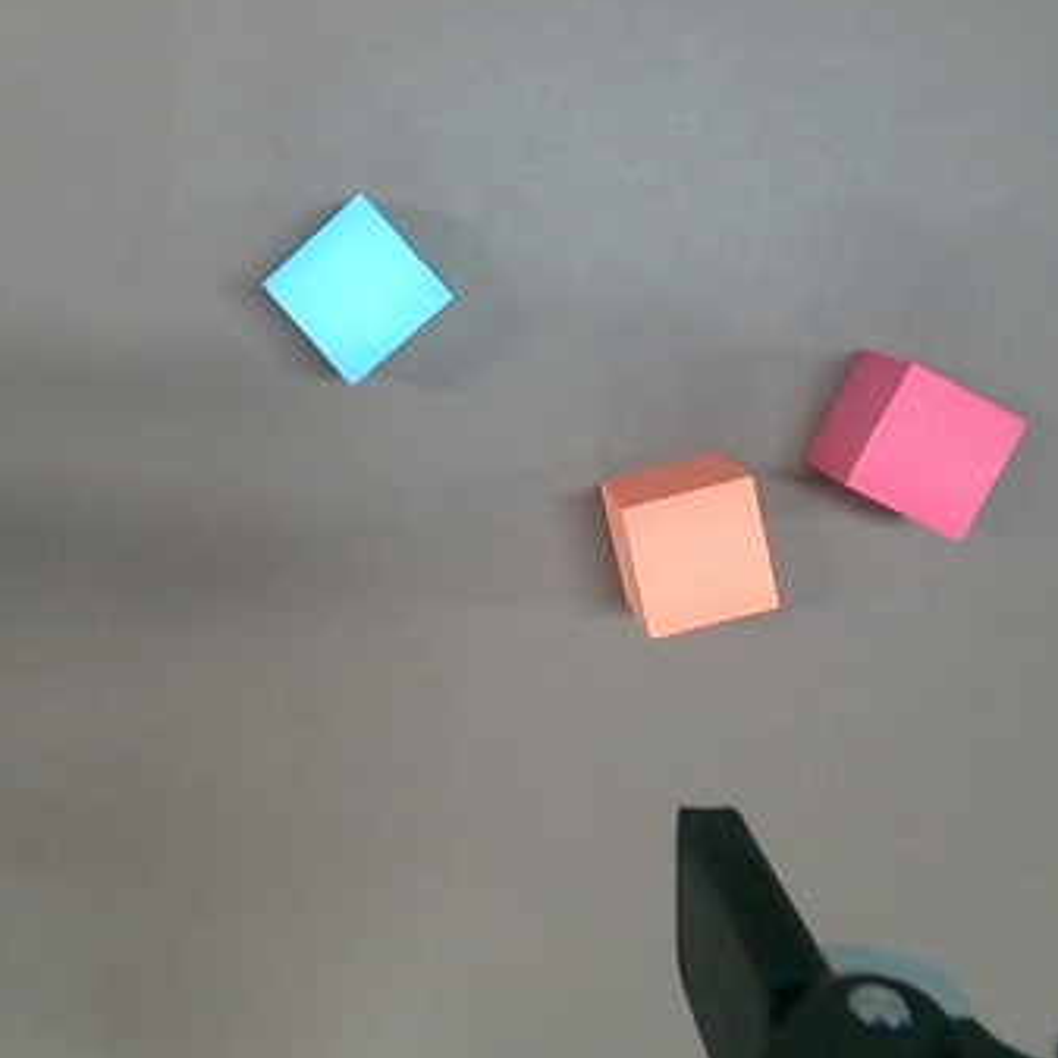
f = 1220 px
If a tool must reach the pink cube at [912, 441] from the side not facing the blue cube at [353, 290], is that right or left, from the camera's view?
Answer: right
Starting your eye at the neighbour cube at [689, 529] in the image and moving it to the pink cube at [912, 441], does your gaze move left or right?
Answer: right
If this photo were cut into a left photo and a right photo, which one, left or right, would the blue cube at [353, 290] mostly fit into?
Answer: left
